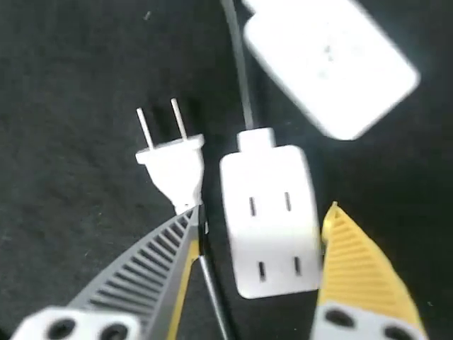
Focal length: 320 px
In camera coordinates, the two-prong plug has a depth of 11.9 cm.
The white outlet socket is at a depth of 10.8 cm.
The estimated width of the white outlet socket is 3.1 cm.
